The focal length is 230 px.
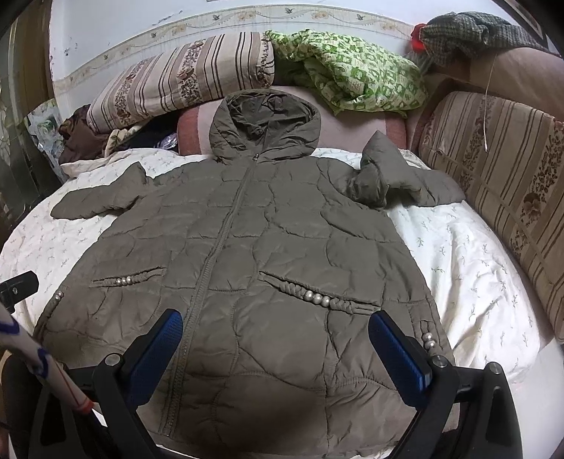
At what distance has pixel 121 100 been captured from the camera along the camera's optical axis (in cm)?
59.0

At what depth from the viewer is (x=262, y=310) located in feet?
0.715

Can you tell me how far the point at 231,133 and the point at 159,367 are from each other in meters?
0.572

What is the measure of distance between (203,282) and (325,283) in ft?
0.455

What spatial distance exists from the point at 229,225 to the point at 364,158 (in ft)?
0.957

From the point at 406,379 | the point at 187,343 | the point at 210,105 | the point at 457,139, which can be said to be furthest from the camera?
the point at 210,105

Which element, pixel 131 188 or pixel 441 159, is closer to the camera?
pixel 131 188

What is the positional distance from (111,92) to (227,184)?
726 mm

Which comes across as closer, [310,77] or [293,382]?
[293,382]

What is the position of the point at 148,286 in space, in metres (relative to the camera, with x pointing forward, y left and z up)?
(0.242, 0.164, -0.068)

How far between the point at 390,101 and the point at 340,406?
0.763 m

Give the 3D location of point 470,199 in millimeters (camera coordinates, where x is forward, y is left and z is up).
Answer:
(459, -507, 91)

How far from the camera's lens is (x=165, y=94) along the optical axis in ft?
2.000

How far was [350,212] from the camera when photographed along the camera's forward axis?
0.360m

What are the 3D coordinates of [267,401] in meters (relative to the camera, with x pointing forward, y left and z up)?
(0.146, 0.011, -0.137)

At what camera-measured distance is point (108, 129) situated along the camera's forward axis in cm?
65.9

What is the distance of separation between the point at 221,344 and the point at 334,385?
108 millimetres

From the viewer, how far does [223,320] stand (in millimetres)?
209

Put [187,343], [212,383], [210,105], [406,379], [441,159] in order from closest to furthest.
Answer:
[406,379] < [212,383] < [187,343] < [441,159] < [210,105]

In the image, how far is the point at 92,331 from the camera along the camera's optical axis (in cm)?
17.9

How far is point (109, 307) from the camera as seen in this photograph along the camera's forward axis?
210 mm

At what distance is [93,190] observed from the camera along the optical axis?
1.660ft

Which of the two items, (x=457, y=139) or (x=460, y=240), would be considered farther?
(x=457, y=139)
